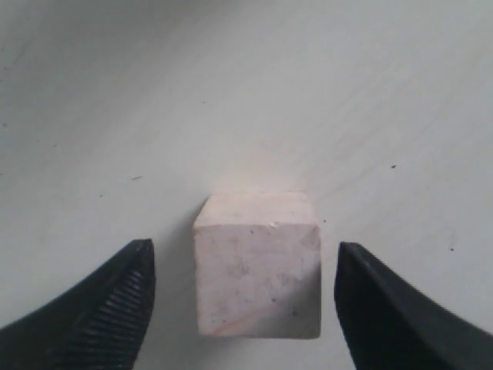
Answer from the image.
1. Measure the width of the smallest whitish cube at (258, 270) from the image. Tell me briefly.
The real-world width of the smallest whitish cube at (258, 270) is close to 39 millimetres.
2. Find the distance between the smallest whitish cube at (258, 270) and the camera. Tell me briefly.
The z-distance from the camera to the smallest whitish cube at (258, 270) is 118 millimetres.
